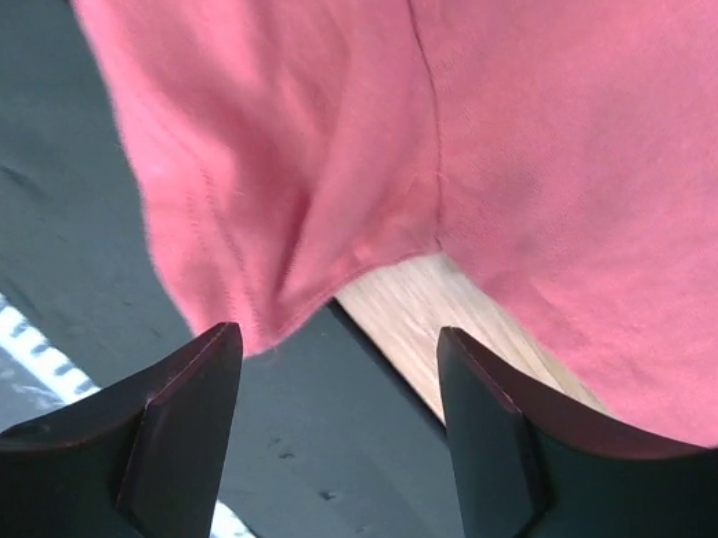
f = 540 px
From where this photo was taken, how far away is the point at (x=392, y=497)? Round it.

9 inches.

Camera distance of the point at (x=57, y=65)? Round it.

6 inches.

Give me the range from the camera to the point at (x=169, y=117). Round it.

6 inches.

